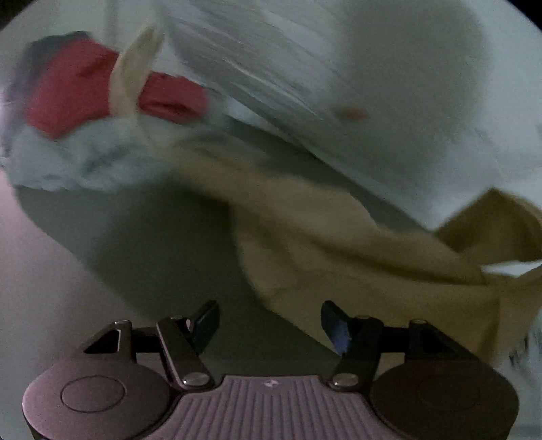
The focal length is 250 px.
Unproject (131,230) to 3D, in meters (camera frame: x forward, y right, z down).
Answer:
(0.326, -0.194, -0.016)

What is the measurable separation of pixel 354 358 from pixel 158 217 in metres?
0.350

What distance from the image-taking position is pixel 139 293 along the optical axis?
10.93 inches

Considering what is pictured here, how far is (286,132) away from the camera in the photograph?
21.06 inches

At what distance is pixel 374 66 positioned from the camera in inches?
13.75

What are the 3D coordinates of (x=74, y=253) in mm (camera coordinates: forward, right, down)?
(269, -260, 15)

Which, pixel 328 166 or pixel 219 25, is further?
pixel 328 166

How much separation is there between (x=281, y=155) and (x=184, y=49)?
36.5cm

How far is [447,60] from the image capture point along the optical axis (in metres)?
0.279

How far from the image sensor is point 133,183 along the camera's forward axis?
36.7 cm

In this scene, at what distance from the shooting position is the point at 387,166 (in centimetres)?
48.8

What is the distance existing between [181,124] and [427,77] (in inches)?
18.52

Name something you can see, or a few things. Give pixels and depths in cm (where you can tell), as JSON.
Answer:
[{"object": "red garment", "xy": [75, 88]}, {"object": "cream strip", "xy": [132, 78]}, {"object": "tan garment", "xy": [339, 244]}, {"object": "grey table", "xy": [142, 244], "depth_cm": 32.2}]

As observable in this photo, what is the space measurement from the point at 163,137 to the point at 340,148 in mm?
359

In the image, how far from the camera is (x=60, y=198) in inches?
12.01

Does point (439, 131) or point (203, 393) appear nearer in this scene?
point (203, 393)

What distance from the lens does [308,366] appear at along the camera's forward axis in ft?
0.873

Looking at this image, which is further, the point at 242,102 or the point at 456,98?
the point at 242,102
